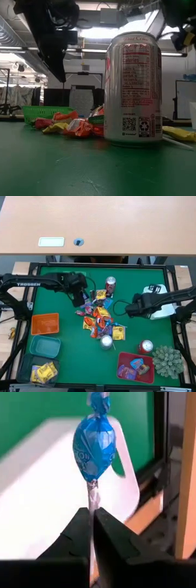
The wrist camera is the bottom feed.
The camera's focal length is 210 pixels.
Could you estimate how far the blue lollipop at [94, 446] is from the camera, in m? 0.087 metres
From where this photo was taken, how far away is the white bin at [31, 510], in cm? 25.2 centimetres
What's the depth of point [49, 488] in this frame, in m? 0.261 metres
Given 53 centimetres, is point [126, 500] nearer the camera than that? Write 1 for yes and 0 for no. 1
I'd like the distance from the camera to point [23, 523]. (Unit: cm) 25.0 centimetres
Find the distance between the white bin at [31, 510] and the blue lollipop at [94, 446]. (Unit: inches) 7.5 inches
